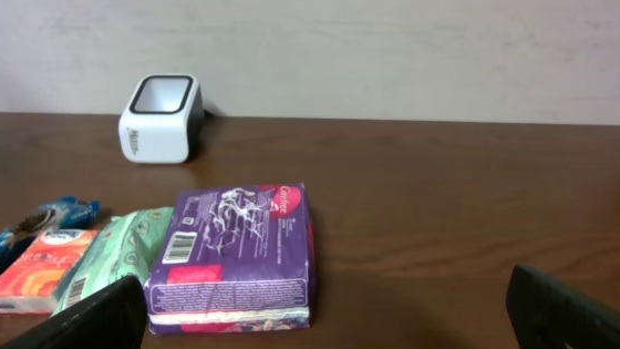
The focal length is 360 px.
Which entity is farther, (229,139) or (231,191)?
(229,139)

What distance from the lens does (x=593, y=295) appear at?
29.2cm

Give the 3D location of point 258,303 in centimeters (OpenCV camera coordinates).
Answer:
(-3.6, 8.9, 25.1)

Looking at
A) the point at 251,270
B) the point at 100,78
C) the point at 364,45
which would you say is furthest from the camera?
the point at 100,78

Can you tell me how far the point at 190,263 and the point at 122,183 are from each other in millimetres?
244

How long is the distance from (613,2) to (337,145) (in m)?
0.443

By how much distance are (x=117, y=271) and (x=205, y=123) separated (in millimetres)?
359

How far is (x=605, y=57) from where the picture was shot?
53.2cm

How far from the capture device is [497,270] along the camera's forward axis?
0.317 meters

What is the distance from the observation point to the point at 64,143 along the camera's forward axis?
0.531 m

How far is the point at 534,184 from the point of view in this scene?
434 millimetres

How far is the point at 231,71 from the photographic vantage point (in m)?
0.571

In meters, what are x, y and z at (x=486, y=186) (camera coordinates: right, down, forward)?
(0.214, 0.015, 0.429)

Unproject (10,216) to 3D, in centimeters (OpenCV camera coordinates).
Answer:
(-32.1, 4.5, 39.0)

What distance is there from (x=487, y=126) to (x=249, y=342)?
501 mm

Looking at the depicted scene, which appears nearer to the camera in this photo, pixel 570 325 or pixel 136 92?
pixel 570 325

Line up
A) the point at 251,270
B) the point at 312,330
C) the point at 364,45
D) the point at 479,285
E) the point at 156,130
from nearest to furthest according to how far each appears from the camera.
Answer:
the point at 251,270
the point at 312,330
the point at 479,285
the point at 156,130
the point at 364,45

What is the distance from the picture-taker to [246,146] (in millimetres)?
520

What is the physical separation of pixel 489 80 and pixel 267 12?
0.359m

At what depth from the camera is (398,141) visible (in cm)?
53.5

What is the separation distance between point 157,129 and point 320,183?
0.702 feet

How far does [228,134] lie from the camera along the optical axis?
0.555m

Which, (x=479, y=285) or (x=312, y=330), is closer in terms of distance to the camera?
(x=312, y=330)
